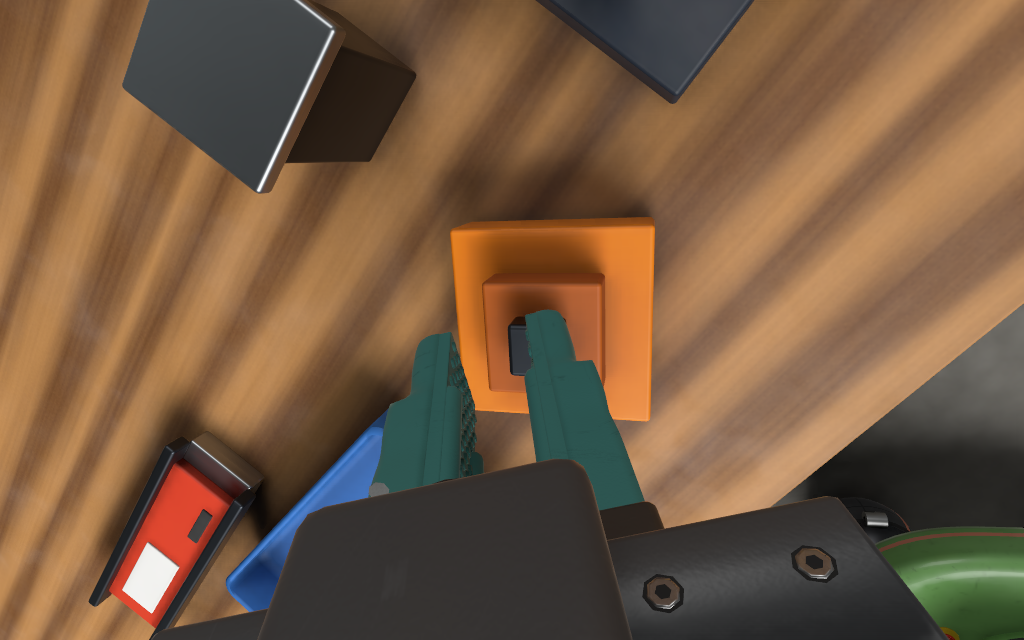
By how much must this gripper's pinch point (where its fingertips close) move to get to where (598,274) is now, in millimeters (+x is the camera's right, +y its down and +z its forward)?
(40, -32, 64)

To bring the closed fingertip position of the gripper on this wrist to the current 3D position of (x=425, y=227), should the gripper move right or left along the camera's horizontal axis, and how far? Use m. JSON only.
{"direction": "left", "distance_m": 0.041}

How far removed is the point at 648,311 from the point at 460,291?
85mm

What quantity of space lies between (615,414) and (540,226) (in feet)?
0.303

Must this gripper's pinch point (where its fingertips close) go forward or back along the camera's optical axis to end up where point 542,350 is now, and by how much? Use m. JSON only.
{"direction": "back", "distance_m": 0.026}

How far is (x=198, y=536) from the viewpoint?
346mm

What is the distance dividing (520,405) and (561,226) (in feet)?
0.288

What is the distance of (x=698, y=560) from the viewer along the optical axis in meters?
0.065

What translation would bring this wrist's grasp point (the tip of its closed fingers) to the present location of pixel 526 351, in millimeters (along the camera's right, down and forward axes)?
(10, 0, 51)

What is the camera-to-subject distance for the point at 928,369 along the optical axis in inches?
9.19

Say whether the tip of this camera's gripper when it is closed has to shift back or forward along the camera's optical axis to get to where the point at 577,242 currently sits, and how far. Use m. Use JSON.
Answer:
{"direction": "forward", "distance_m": 0.067}

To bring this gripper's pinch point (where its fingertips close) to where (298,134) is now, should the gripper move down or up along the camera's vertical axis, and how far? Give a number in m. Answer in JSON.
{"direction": "up", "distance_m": 0.078}

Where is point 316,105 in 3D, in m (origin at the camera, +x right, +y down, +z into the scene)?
(-0.073, -0.080, 0.198)

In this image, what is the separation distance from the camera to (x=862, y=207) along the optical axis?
222mm

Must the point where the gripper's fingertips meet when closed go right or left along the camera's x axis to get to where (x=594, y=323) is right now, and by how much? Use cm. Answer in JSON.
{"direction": "right", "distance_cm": 3.7}

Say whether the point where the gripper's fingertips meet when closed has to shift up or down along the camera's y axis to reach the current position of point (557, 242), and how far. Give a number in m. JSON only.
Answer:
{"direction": "up", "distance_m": 0.046}

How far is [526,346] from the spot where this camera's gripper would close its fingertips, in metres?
0.051

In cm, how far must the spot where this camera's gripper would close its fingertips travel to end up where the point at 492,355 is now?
7.1

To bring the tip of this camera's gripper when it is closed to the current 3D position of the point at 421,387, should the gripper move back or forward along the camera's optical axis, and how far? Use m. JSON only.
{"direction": "back", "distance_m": 0.029}

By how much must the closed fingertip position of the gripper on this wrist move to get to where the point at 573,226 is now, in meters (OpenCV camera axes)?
(0.030, -0.052, 0.067)
